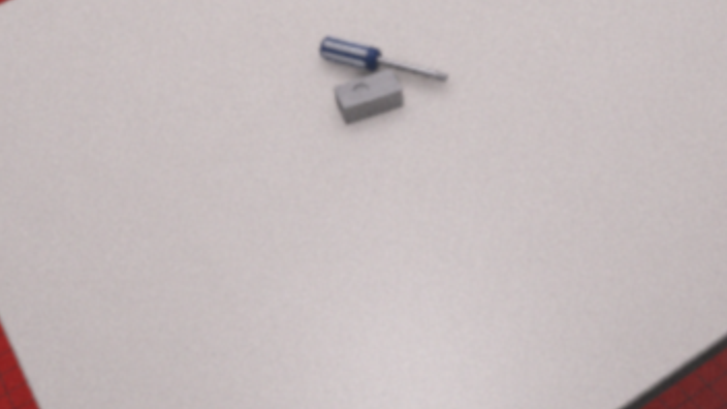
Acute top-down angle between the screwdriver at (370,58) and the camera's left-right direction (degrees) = 24
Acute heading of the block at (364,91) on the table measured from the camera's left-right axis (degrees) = 19
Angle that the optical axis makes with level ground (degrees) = 54
